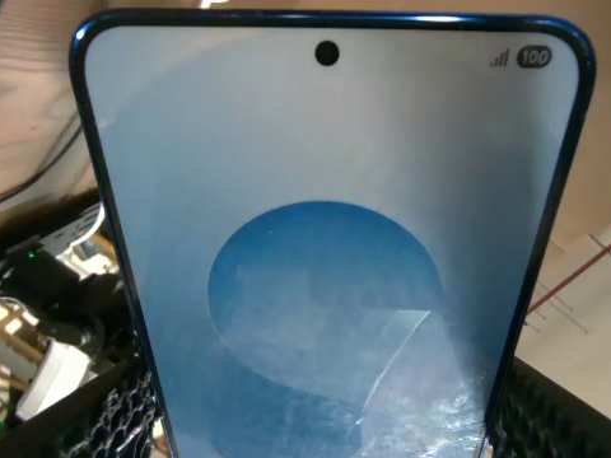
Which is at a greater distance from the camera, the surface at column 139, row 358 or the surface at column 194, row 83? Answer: the surface at column 139, row 358
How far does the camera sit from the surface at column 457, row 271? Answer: 7.3 cm
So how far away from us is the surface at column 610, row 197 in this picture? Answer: 82.3 cm
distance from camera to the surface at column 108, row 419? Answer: 7.5 cm
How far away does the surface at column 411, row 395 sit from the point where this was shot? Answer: 8.6 cm
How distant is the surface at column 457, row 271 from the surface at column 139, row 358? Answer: 6.7 cm
